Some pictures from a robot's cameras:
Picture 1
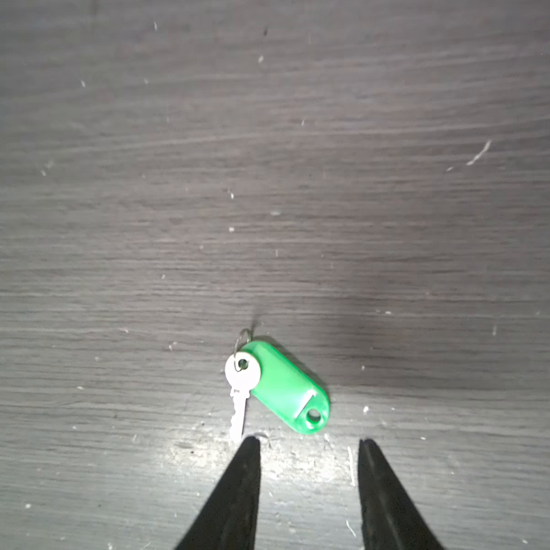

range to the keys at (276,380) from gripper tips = 1.8 in
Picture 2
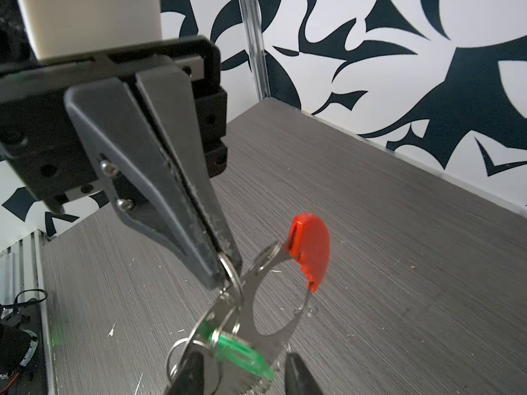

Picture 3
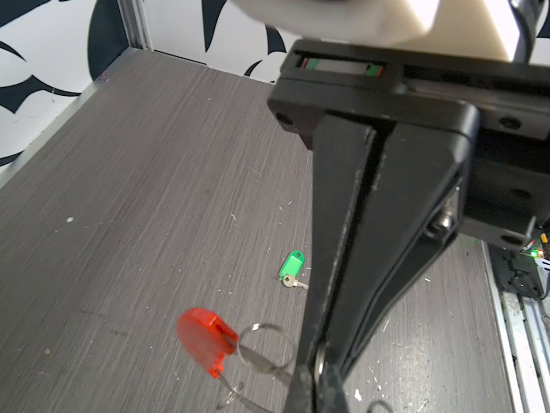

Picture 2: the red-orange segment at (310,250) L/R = right
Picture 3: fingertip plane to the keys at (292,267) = 11.8 in
